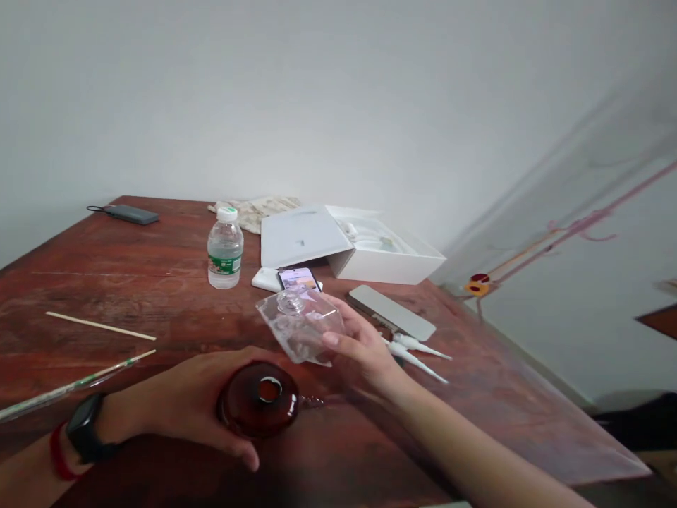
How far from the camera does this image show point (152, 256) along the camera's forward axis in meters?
0.42

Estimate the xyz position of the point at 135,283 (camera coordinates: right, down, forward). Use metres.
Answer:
(-0.391, 0.080, 0.334)

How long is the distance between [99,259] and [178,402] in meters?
0.44

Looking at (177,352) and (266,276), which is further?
(266,276)

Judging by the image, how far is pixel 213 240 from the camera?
32.5 cm

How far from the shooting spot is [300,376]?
31.7 cm

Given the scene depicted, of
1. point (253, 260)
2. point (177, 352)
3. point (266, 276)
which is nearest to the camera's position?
point (177, 352)

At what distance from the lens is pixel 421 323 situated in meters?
0.49

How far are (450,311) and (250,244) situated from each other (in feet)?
1.70

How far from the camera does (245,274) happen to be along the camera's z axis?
1.559 ft

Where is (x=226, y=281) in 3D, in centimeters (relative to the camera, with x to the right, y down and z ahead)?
(-22.8, 7.7, 41.0)

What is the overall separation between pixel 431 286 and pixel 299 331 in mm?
522

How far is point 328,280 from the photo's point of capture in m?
0.54

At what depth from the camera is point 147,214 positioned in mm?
535

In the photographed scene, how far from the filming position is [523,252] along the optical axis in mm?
1287

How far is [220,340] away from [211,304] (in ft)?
0.29

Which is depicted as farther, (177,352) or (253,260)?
(253,260)

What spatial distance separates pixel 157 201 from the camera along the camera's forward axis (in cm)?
64.3

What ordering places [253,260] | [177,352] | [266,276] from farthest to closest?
[253,260] → [266,276] → [177,352]

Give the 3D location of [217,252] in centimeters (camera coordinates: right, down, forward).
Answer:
(-20.8, -0.2, 34.1)

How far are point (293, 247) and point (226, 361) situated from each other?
36.2 centimetres

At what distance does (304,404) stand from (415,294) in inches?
16.45
